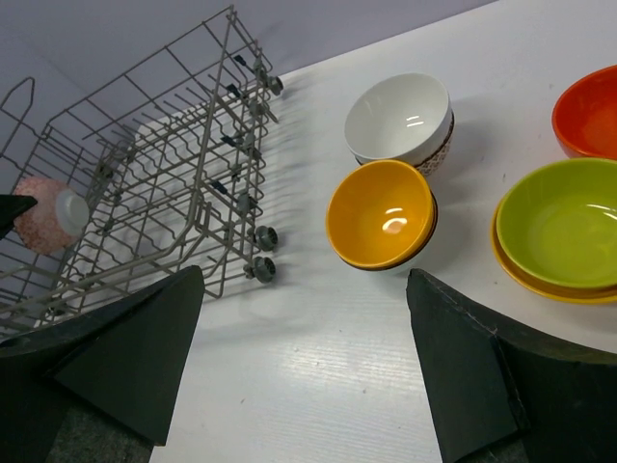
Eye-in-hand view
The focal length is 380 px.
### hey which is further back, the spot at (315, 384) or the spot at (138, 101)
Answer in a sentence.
The spot at (138, 101) lies farther out.

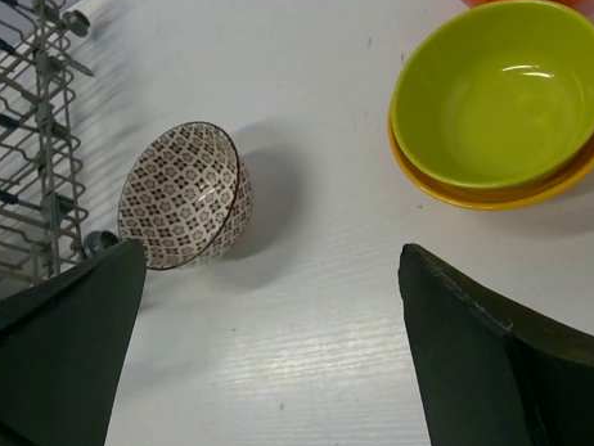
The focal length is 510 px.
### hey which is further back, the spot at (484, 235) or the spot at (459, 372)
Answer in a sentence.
The spot at (484, 235) lies farther out.

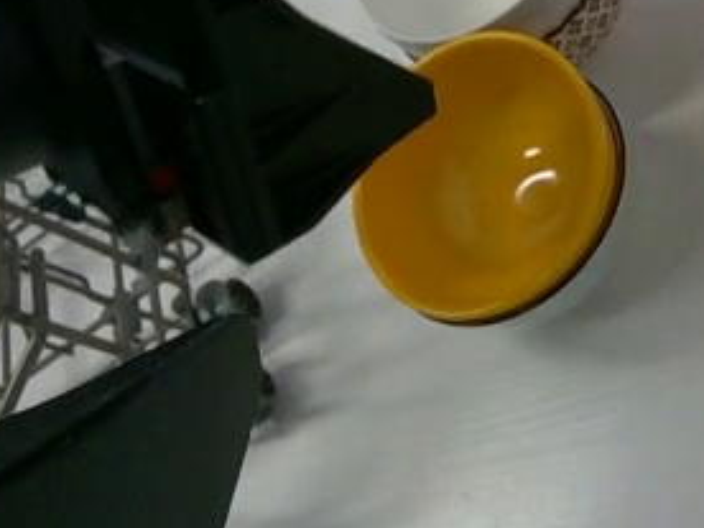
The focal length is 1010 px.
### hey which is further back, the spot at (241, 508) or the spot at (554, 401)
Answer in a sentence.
The spot at (241, 508) lies farther out.

